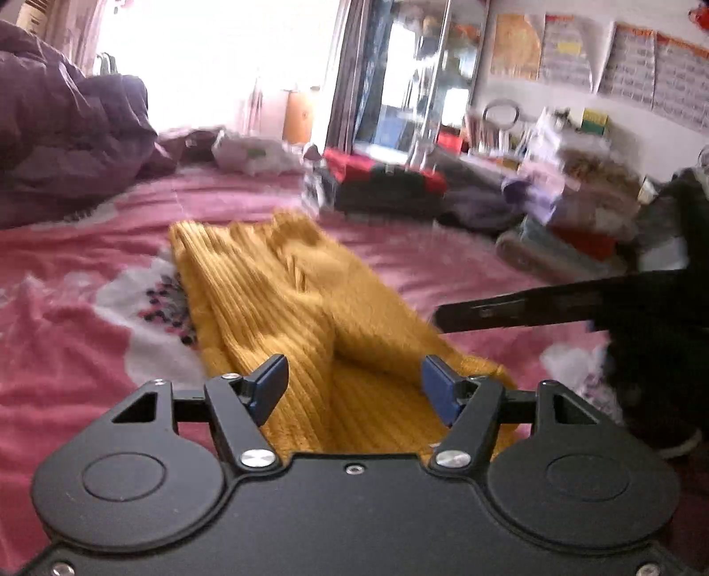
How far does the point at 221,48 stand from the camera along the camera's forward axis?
258.2 cm

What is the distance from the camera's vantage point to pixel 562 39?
1192 millimetres

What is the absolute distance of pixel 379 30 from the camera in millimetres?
1862

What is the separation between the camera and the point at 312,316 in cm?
23.0

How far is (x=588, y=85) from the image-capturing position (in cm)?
118.1

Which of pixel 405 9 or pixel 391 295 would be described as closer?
pixel 391 295

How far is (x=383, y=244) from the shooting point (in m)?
0.473

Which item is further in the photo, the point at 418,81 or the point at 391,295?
the point at 418,81

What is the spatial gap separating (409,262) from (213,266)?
0.858 feet

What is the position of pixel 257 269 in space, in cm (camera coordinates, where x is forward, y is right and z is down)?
(28.3, -8.8, -1.4)

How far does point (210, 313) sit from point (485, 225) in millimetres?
555

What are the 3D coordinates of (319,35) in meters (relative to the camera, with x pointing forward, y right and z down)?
(2.901, -0.413, -2.781)

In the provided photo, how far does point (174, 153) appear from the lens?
2.474 ft

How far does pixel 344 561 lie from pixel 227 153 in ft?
2.821

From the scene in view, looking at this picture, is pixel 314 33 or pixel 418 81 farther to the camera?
pixel 314 33

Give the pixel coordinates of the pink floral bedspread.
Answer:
(66, 336)

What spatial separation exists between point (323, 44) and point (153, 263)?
3.541 m

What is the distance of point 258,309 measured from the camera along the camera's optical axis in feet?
0.775
